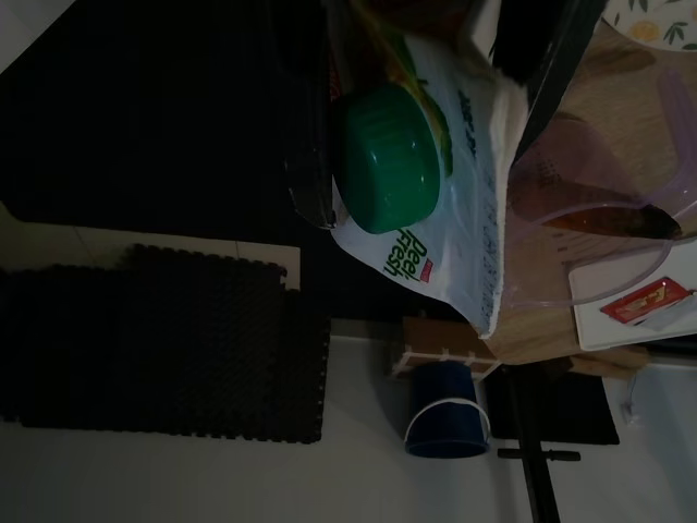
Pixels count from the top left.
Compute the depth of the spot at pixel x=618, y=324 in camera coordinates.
18.2 in
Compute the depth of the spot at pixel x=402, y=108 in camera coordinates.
2.9 in
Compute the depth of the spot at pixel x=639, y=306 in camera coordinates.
17.0 in
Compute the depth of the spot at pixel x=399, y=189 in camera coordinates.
3.0 in
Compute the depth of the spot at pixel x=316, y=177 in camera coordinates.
3.2 in
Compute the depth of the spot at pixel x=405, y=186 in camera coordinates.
2.9 in
